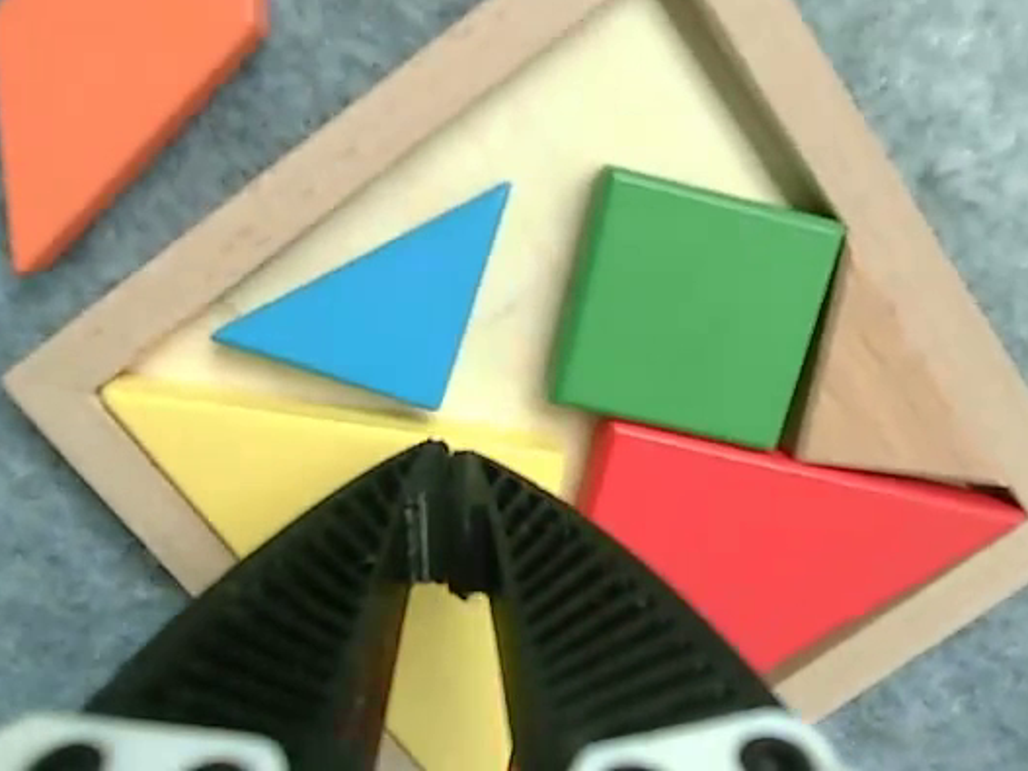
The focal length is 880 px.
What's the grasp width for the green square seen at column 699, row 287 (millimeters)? The green square seen at column 699, row 287: about 35 mm.
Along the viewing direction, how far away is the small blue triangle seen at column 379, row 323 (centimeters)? It's roughly 12.6 cm from the lens.
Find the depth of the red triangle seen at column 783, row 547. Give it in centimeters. 13.4 cm.
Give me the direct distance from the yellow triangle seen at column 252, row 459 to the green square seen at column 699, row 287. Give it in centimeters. approx 6.9 cm
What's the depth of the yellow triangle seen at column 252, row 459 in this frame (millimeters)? It's roughly 127 mm from the lens.
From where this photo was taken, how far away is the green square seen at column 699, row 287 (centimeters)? Roughly 12.4 cm from the viewpoint.
